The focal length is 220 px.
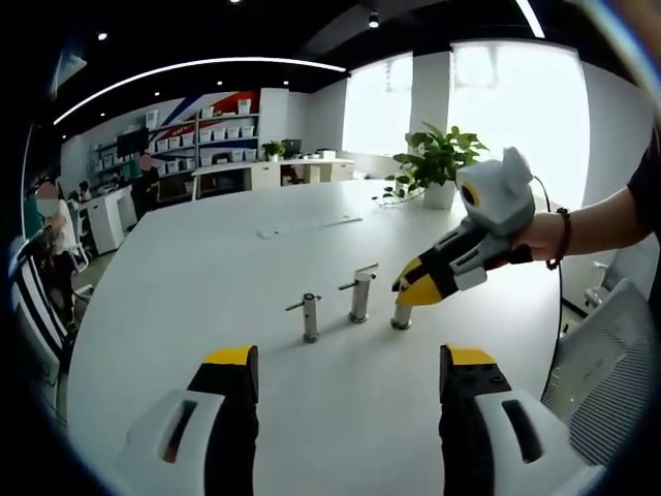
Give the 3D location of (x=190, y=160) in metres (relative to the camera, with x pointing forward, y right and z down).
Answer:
(3.764, -3.514, -2.078)

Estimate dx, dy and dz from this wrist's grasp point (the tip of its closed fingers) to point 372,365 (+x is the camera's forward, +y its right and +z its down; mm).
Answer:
(98, 26, 64)

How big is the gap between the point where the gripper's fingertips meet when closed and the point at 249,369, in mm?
58

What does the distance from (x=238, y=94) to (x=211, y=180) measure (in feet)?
7.793

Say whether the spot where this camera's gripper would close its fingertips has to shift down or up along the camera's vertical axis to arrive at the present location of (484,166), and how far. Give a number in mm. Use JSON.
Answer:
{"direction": "up", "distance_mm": 139}

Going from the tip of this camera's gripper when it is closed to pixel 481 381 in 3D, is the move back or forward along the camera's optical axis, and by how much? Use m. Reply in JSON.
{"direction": "back", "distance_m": 0.052}

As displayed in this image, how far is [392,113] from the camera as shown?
3.074 meters

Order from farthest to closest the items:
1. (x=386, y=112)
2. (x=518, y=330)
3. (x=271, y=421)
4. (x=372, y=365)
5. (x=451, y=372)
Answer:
1. (x=386, y=112)
2. (x=518, y=330)
3. (x=372, y=365)
4. (x=271, y=421)
5. (x=451, y=372)

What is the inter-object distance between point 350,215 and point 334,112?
187.85 inches

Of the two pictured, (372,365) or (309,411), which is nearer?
(309,411)

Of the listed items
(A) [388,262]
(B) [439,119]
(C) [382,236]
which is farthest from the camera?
(B) [439,119]

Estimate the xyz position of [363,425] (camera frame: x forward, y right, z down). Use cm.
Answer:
(15.0, 1.6, 15.5)

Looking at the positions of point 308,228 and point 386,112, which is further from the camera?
point 386,112

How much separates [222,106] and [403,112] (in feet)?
13.970

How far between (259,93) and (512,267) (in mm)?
6083

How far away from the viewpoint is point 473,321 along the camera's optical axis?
0.272 m

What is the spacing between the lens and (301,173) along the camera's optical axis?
162.02 inches

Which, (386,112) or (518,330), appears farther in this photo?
(386,112)

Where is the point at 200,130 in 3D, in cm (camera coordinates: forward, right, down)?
(368.2, -332.9, -280.5)

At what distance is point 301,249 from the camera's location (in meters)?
0.448

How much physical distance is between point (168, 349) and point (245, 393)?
0.225 m

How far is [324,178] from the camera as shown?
3545 millimetres

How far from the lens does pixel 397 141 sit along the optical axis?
317.4 cm

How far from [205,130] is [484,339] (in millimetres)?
5701

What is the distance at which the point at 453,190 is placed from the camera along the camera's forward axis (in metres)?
0.802

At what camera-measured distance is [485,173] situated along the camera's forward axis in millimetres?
162

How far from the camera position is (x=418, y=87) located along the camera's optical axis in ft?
7.726
